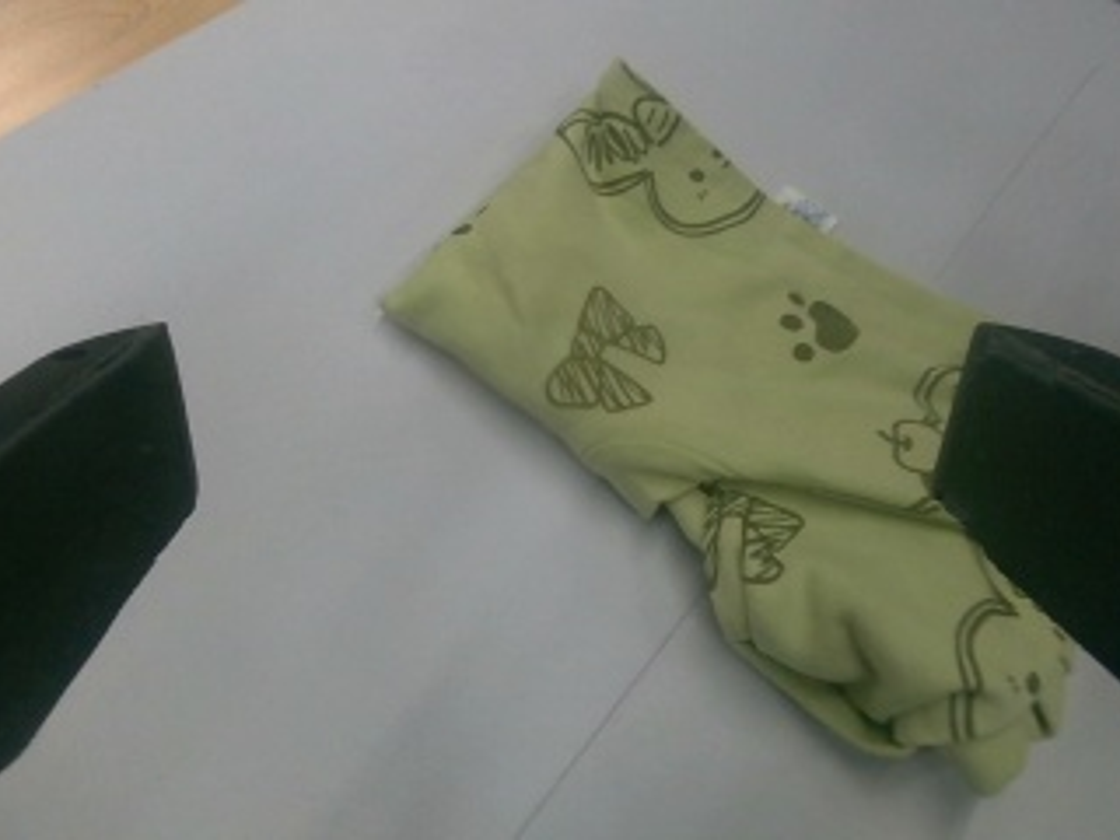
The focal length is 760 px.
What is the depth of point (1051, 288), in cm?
29.4
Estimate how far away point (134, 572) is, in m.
0.08
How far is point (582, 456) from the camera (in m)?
0.23
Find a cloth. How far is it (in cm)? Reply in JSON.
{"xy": [729, 358], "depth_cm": 24.0}
